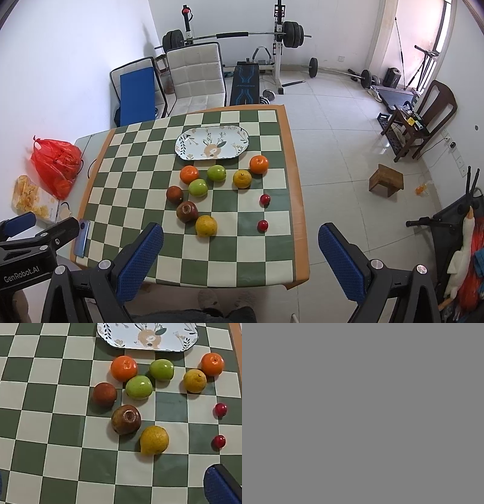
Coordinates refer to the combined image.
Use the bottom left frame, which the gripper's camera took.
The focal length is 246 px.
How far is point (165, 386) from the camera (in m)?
0.595
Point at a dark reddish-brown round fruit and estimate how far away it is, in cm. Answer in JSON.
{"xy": [105, 393], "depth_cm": 54.4}
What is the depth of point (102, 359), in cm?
63.3
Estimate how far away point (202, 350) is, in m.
0.636
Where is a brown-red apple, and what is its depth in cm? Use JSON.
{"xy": [125, 419], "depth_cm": 50.5}
